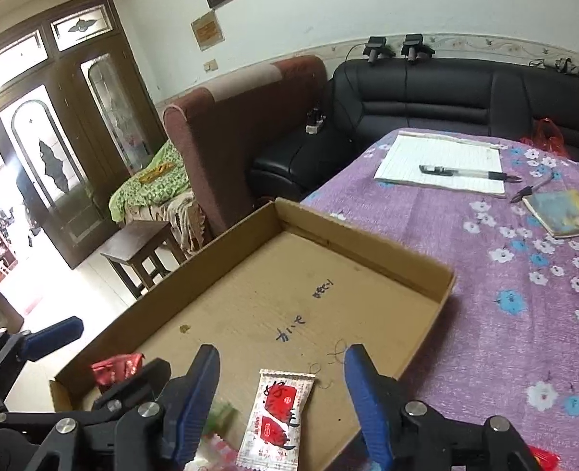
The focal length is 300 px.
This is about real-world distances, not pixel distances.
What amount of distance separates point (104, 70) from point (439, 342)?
3.364 metres

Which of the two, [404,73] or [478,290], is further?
[404,73]

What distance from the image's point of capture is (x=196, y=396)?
78mm

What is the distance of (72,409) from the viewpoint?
17.3 centimetres

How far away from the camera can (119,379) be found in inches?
6.96

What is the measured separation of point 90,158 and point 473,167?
3054mm

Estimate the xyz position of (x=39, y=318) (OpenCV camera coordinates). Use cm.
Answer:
(-215.0, 62.8, 177.8)

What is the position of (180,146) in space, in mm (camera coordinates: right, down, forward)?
(-463, -396, 1179)

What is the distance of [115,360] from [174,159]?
238.7 centimetres

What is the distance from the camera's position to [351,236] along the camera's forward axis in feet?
0.851

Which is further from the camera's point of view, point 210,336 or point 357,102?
point 357,102

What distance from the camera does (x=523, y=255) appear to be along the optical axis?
0.741ft

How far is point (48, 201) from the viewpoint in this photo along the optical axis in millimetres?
2073

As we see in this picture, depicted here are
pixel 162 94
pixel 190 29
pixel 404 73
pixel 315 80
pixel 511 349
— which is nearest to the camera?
pixel 511 349

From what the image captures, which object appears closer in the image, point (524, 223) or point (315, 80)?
point (524, 223)

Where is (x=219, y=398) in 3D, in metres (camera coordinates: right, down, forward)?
(-0.052, 0.118, 0.187)

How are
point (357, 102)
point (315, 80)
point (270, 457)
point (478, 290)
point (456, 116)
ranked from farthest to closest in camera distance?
point (315, 80) > point (357, 102) > point (456, 116) > point (478, 290) > point (270, 457)

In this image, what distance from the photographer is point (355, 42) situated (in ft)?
4.543

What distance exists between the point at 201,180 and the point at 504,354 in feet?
4.120

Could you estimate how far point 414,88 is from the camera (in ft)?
3.712

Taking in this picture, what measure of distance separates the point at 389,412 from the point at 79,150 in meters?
3.129

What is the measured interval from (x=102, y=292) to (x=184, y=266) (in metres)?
2.017

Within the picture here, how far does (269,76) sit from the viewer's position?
1.290 metres
